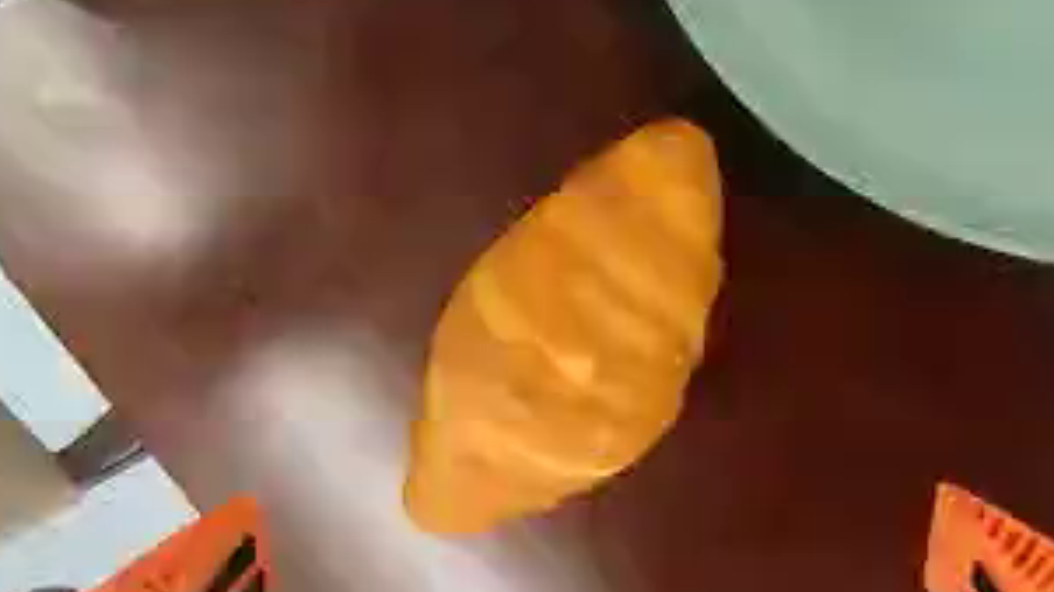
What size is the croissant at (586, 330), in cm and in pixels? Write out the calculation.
Physical size: about 13.1 cm
Edge pixels: (406, 511), (723, 194)
Size in pixels = sqrt((723 - 406)^2 + (511 - 194)^2) = 448 px
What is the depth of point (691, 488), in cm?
24.9
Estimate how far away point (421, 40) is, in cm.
24.3
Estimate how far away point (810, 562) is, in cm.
24.4
